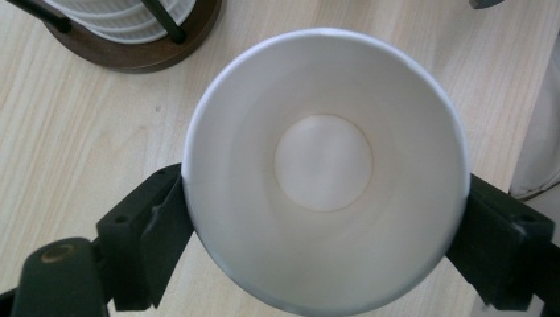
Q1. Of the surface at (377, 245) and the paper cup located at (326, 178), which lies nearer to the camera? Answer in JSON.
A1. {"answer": "surface at (377, 245)"}

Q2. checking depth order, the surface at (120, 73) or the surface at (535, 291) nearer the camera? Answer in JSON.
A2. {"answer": "surface at (535, 291)"}

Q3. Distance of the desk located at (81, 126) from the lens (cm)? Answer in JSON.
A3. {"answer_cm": 17.4}

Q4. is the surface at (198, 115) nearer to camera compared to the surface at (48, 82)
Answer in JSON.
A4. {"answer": true}

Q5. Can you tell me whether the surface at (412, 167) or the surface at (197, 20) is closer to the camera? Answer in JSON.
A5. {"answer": "surface at (412, 167)"}

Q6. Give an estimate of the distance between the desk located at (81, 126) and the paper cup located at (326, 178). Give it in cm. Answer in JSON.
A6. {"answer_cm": 15.4}

